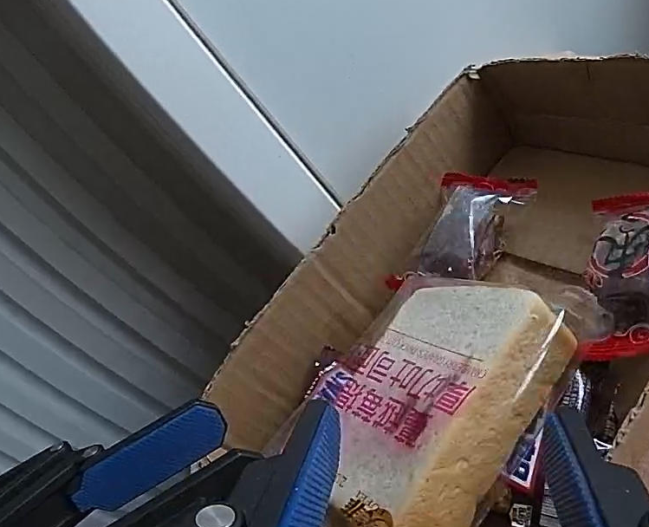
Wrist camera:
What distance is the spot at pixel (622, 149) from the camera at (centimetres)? 24.3 cm
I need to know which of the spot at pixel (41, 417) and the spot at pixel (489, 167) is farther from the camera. the spot at pixel (41, 417)
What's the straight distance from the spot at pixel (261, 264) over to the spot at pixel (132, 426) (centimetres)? 18.6 cm
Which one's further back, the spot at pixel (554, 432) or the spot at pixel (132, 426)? the spot at pixel (132, 426)
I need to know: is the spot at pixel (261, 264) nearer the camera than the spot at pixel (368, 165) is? nope
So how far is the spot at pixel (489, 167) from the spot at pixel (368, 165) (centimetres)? 7.6 cm
